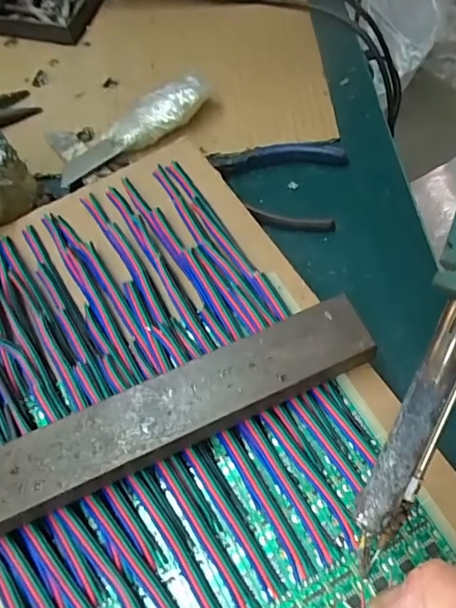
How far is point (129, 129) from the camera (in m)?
0.336
